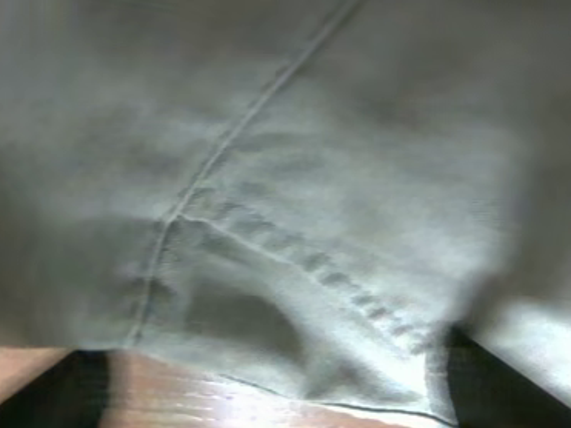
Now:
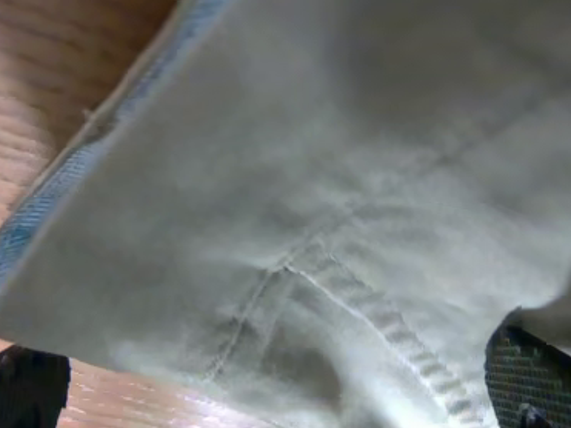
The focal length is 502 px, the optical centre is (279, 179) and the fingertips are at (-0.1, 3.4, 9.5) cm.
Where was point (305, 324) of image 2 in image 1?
[232, 275]
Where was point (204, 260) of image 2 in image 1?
[80, 219]
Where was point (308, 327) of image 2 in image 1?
[237, 278]
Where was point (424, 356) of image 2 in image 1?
[366, 299]
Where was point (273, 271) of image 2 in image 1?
[168, 222]
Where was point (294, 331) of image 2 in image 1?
[221, 285]
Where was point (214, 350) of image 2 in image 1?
[124, 314]
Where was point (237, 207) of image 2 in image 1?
[93, 156]
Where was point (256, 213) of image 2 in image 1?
[117, 160]
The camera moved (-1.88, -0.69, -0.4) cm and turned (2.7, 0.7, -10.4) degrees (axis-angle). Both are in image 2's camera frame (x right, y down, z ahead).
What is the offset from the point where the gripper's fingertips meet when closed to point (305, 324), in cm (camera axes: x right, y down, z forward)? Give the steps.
Same point in image 1: (232, 275)
Lens distortion: small
Corrected for the turn = (232, 275) rotated by (-2.7, -0.7, 10.4) degrees = (206, 289)
Shift in x = 206 - 305 = -99 px
Pixels from centre = 206 - 279 = -73 px
Depth = (focal length * move right - pixels from centre * move ahead) / shift = (502 * (-1.88) - (-73) * (-0.4)) / (-99) = (-943.76 - 29.2) / (-99) = -972.96 / (-99) = 9.8 cm
Right of the camera = (x - centre x) * depth / focal length = (305 - 279) * 9.8 / 502 = 0.5 cm
Down from the camera = (y - centre y) * depth / focal length = (324 - 179) * 9.8 / 502 = 2.8 cm
From the fingertips = (right, down, depth) - fingertips = (0.5, 2.8, 9.8) - (-0.1, 3.4, 9.5) = (0.6, -0.6, 0.3) cm
Between the fingers? maybe
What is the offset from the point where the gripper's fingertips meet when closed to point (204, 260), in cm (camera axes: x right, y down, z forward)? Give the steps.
Same point in image 1: (80, 219)
Lens distortion: small
Corrected for the turn = (80, 219) rotated by (-2.7, -0.7, 10.4) degrees = (66, 206)
Shift in x = 66 - 204 = -138 px
Pixels from centre = 66 - 279 = -213 px
Depth = (focal length * move right - pixels from centre * move ahead) / shift = (502 * (-1.88) - (-213) * (-0.4)) / (-138) = (-943.76 - 85.2) / (-138) = -1028.96 / (-138) = 7.5 cm
Right of the camera = (x - centre x) * depth / focal length = (204 - 279) * 7.5 / 502 = -1.1 cm
Down from the camera = (y - centre y) * depth / focal length = (260 - 179) * 7.5 / 502 = 1.2 cm
From the fingertips = (right, down, depth) - fingertips = (-1.1, 1.2, 7.5) - (-0.1, 3.4, 9.5) = (-1.0, -2.2, -2.0) cm
Between the fingers? no
